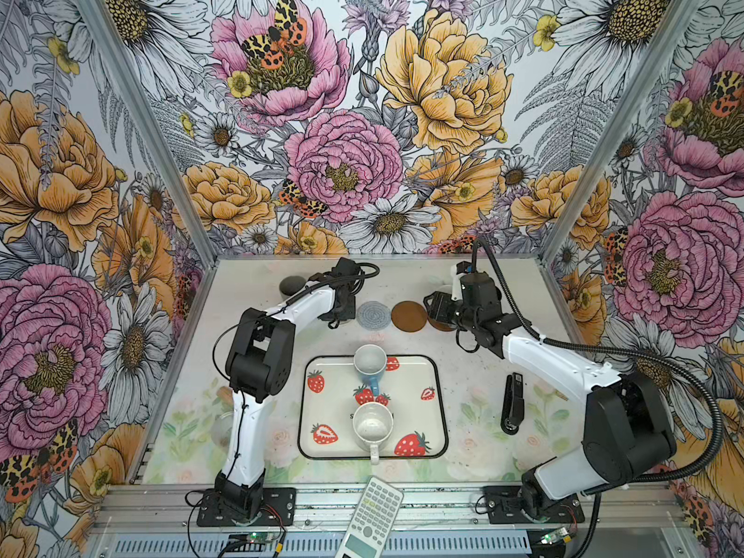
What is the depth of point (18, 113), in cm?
58.2
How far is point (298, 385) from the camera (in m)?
0.932
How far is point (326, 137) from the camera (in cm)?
96.4
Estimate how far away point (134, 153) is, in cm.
88.0
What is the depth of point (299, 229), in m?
1.202
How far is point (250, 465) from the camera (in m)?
0.634
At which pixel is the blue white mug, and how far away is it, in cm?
(370, 360), 92.8 cm
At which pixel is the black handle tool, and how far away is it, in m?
(513, 413), 0.835 m
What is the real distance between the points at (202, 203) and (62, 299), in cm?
54.4
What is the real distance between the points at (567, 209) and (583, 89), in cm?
35.6
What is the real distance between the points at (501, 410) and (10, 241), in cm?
104.2
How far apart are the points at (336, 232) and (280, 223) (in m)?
0.191
